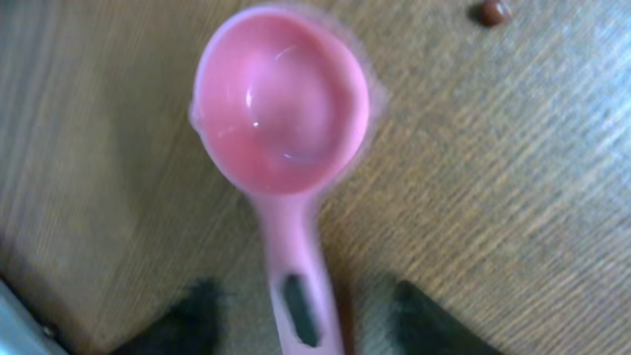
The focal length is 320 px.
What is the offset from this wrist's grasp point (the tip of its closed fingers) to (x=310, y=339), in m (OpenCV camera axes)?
(-0.001, 0.017, 0.007)

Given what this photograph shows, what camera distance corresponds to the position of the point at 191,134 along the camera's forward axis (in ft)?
0.388

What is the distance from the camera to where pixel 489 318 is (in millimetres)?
92

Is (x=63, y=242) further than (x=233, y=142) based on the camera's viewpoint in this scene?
Yes

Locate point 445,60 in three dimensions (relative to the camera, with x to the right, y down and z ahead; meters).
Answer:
(0.035, -0.031, 0.084)

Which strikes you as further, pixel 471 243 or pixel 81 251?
pixel 81 251

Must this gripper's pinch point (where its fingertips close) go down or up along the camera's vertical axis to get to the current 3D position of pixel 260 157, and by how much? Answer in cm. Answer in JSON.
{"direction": "up", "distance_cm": 4.1}

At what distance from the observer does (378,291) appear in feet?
0.337

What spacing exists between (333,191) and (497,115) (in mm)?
50

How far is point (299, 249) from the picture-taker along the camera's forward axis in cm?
10.7

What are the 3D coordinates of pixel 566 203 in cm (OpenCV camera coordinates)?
(6.4, 0.7, 8.0)

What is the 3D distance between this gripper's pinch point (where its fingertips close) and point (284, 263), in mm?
18

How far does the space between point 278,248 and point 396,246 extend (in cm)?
4.0

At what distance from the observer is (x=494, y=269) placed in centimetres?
8.9

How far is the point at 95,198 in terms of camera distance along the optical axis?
0.476 feet

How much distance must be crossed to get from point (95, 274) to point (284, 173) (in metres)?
0.124

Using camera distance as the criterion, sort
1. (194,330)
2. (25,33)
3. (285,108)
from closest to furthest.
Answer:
(194,330) < (285,108) < (25,33)

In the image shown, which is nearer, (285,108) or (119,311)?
(285,108)

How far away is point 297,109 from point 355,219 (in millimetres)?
38

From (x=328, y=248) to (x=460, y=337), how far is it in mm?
52

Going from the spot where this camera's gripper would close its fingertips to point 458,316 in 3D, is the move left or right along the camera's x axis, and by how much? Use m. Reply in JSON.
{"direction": "right", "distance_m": 0.044}

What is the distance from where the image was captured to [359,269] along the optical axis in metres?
0.104

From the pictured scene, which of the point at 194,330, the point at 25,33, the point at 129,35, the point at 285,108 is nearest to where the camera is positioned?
the point at 194,330

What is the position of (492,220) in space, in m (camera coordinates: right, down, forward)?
(0.049, 0.012, 0.087)

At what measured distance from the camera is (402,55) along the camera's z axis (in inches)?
3.44

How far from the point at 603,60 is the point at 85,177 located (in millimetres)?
187

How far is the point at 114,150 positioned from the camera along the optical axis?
135 millimetres
